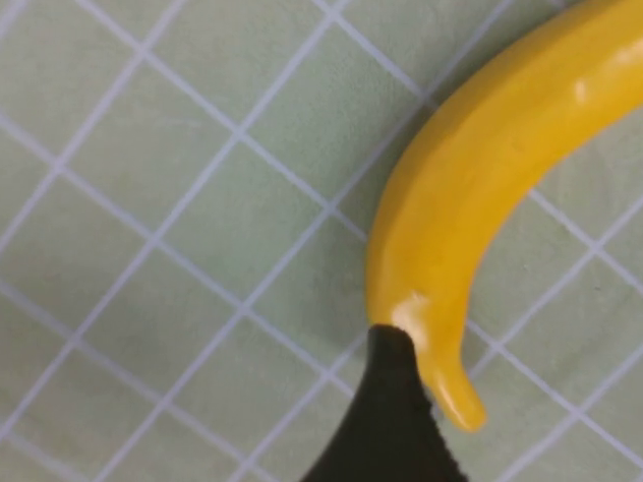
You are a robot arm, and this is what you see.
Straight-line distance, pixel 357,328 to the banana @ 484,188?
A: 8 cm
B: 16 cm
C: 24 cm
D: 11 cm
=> A: 8 cm
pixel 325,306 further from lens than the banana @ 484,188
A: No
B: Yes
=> B: Yes
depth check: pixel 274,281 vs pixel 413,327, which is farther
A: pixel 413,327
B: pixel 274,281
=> B: pixel 274,281
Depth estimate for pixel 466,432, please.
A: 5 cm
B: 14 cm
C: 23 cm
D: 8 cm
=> C: 23 cm
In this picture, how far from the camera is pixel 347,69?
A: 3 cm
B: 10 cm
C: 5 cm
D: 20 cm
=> D: 20 cm
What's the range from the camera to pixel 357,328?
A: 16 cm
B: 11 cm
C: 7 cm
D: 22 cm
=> D: 22 cm
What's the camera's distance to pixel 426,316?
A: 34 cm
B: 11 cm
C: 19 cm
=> C: 19 cm
